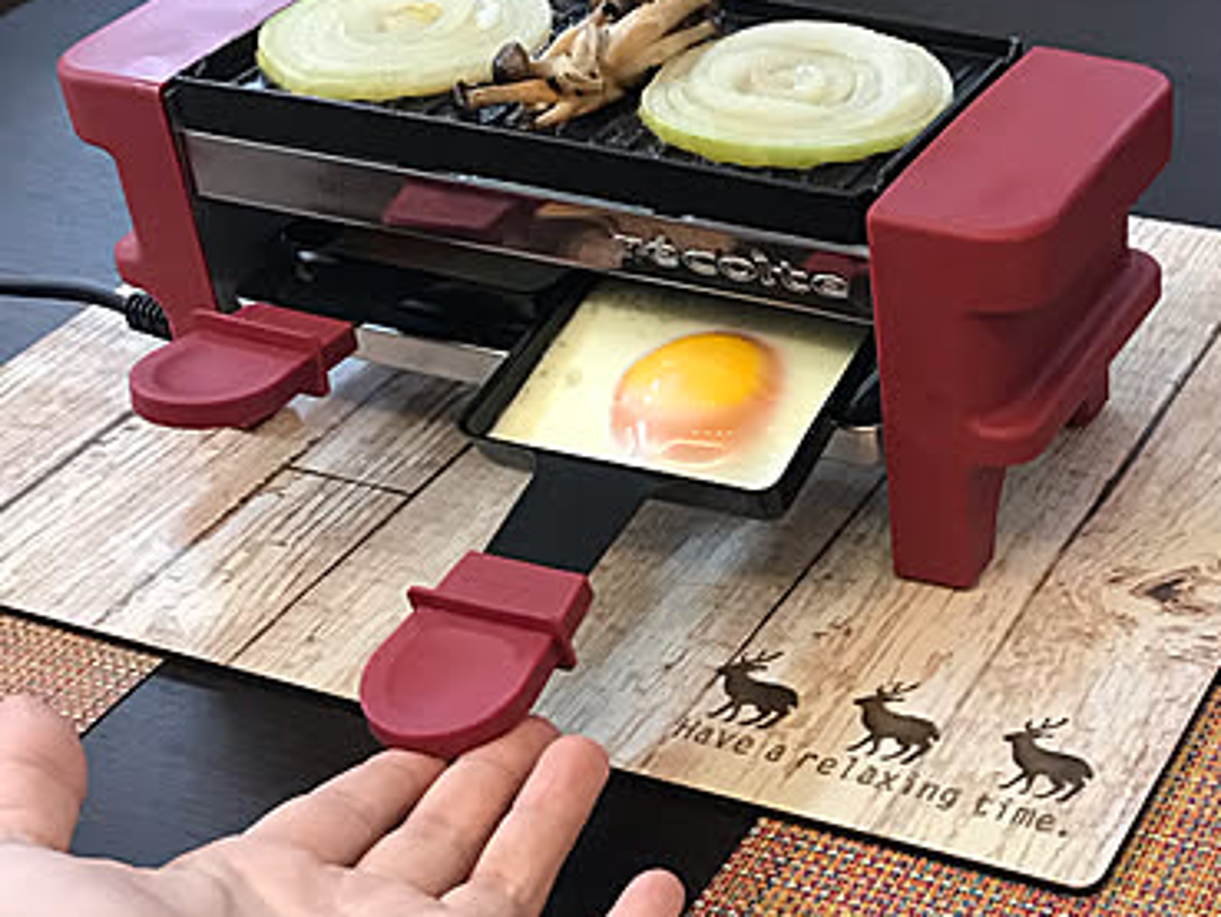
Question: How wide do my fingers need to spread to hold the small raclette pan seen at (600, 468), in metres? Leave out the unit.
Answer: 0.069

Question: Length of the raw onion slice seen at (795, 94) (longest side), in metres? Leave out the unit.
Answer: 0.080

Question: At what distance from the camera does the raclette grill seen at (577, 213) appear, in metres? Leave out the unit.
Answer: 0.835

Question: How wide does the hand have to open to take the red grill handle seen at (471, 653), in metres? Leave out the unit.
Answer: 0.039

